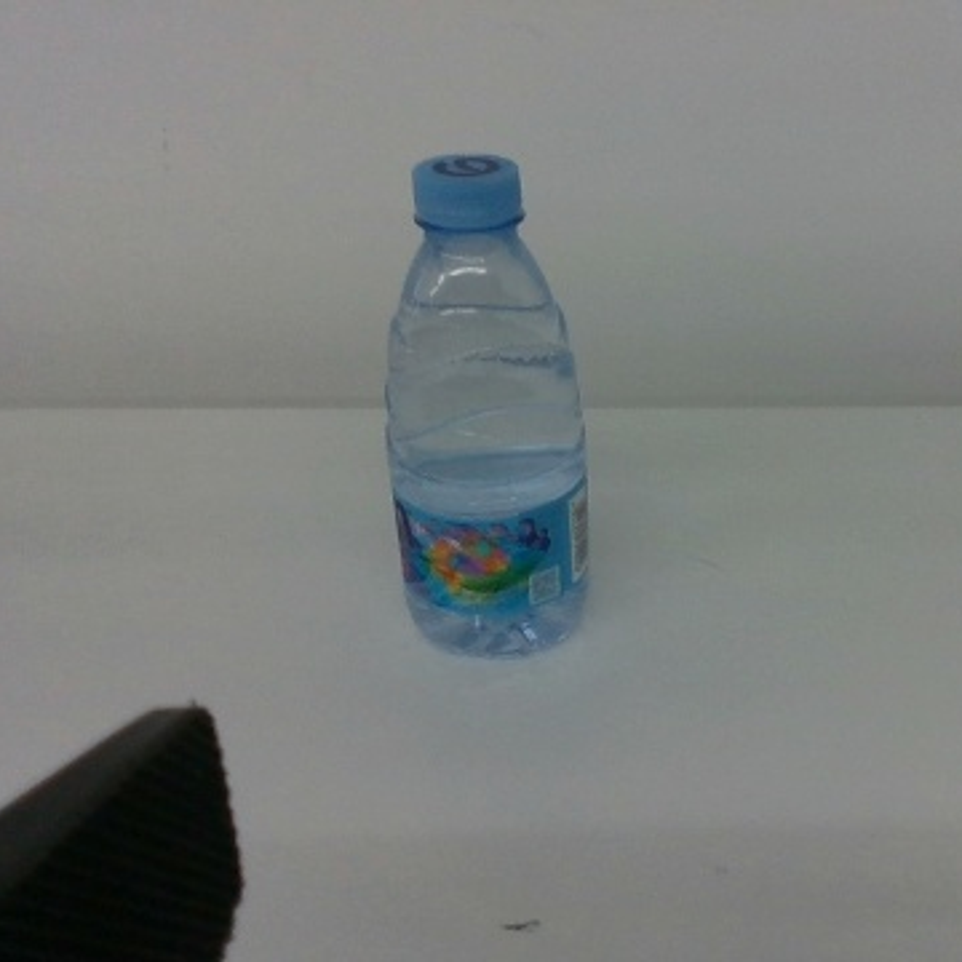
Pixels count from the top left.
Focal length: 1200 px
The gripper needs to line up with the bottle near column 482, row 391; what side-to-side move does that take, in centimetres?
Close to 5.8 centimetres left.

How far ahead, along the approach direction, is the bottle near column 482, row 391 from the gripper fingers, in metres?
Estimated 0.248 metres.

